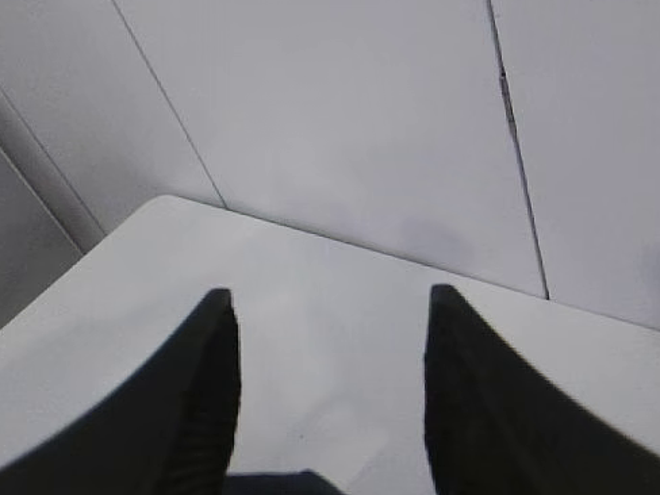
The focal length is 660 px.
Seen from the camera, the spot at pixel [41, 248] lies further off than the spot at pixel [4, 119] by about 21.6 cm.
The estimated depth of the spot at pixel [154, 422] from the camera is 7.9 cm.
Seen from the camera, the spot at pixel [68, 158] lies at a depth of 100.3 cm.
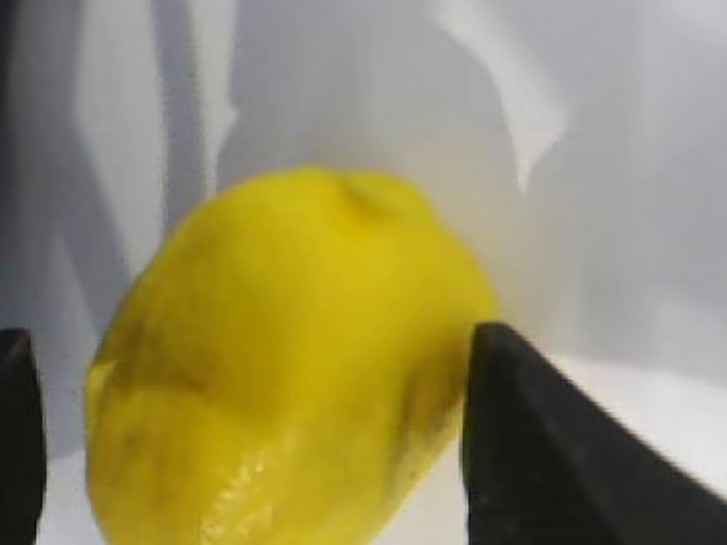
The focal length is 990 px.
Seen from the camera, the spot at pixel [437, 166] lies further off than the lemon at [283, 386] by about 2.0 cm.
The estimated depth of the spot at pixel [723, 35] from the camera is 11.6 cm.
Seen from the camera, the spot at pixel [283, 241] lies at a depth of 12.7 cm.
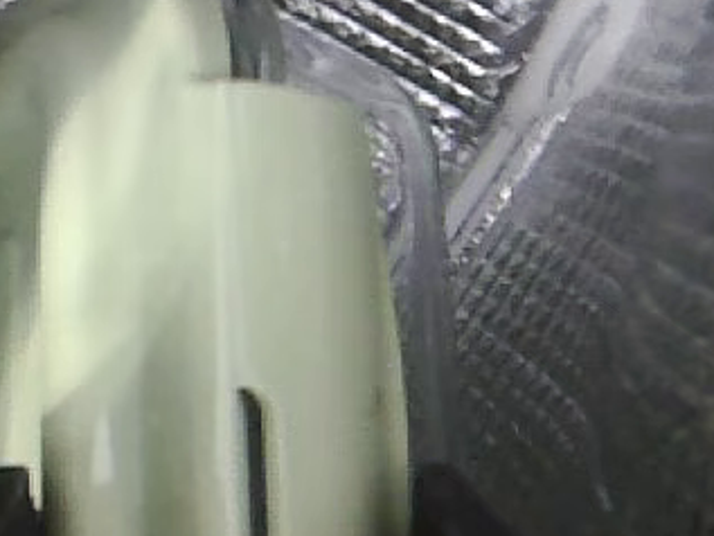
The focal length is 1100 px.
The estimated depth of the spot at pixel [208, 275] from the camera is 9.5 cm.
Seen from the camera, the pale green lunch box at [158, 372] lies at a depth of 9.6 cm.
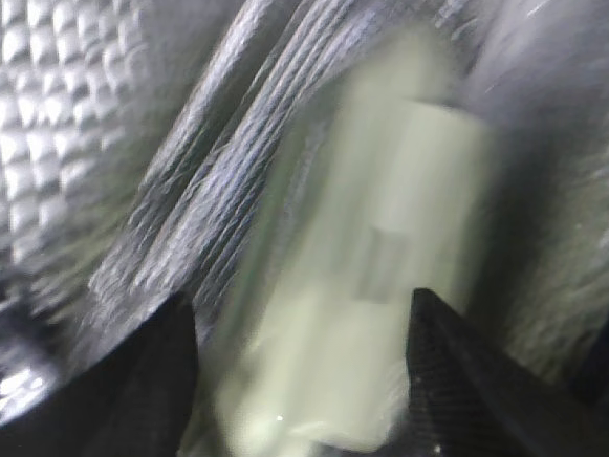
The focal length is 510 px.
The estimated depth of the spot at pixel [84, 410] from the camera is 7.3 cm.
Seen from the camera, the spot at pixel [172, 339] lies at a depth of 9.6 cm.
